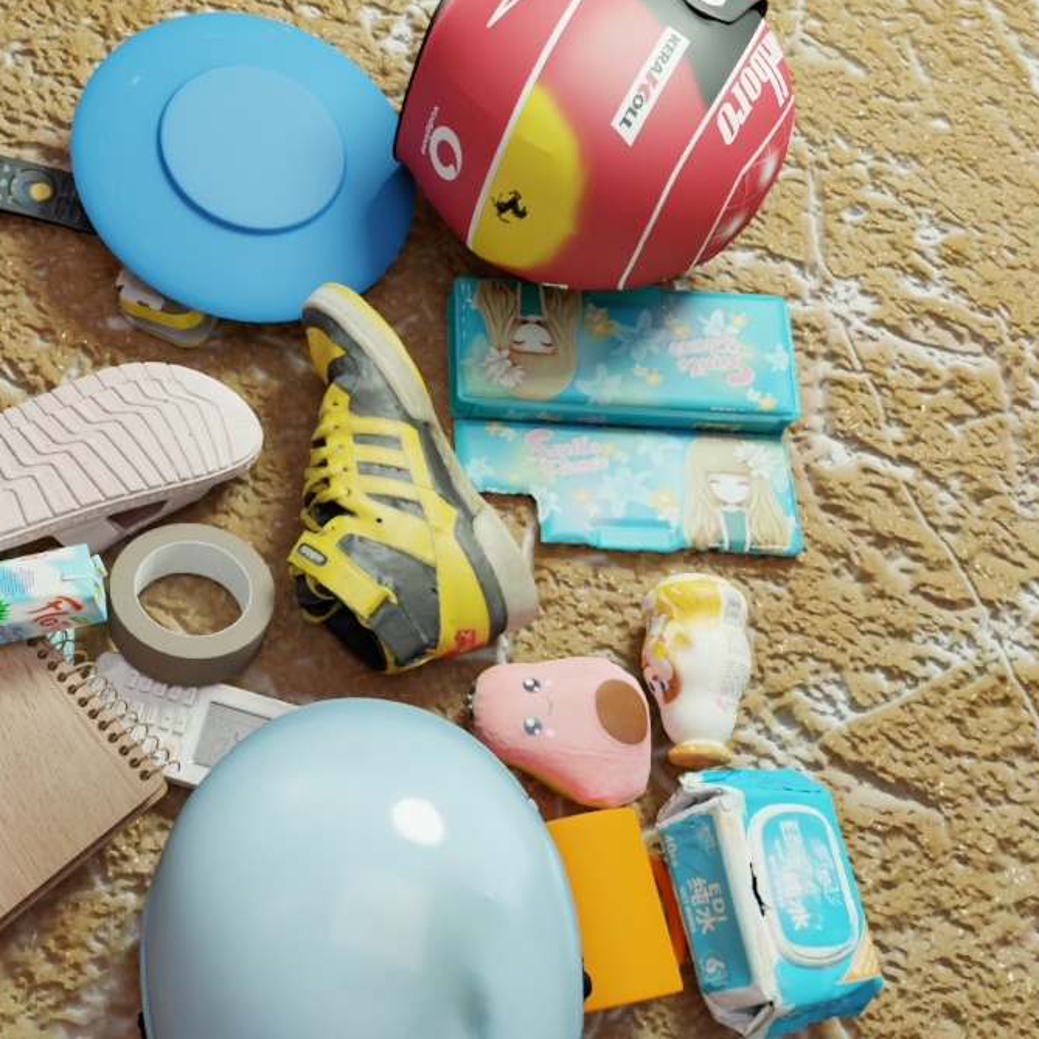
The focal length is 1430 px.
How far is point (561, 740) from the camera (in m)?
0.79
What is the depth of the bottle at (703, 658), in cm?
83.6
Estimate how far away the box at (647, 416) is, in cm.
91.4
